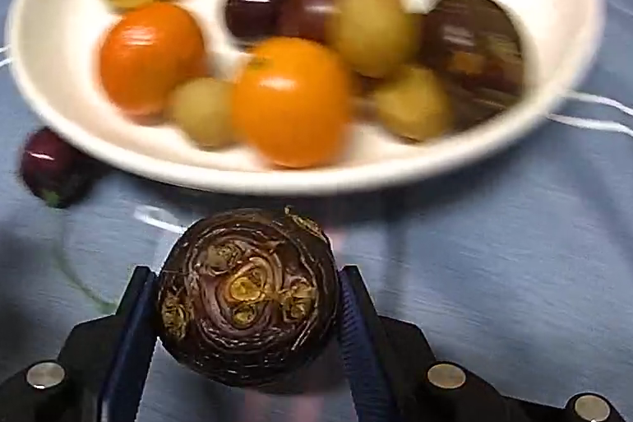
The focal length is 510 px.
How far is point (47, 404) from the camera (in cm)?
6.9
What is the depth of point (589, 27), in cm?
14.4
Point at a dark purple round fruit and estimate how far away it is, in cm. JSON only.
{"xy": [249, 308], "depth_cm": 10.5}
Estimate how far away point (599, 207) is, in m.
0.139
